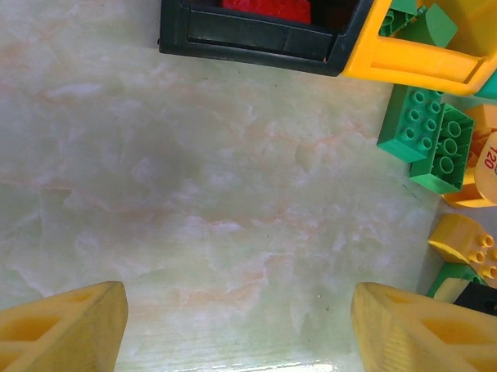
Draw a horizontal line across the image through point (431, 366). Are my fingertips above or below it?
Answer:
above
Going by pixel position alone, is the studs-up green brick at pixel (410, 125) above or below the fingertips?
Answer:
above
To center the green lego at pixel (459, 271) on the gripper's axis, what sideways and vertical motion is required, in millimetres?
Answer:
165 mm to the right, 105 mm down
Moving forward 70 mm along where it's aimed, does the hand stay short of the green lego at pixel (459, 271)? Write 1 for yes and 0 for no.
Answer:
1
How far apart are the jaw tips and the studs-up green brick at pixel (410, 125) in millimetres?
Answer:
207 mm
